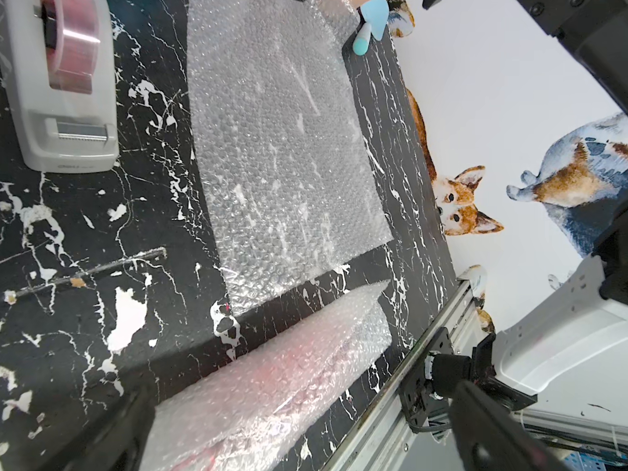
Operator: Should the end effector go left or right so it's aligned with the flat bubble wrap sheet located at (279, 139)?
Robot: left
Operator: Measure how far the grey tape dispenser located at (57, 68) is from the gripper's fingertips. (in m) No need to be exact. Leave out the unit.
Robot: 0.22
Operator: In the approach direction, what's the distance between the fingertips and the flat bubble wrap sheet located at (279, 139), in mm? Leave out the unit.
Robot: 310
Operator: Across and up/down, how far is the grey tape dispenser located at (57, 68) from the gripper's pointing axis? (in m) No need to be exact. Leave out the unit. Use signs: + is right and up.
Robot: [-0.15, 0.08]
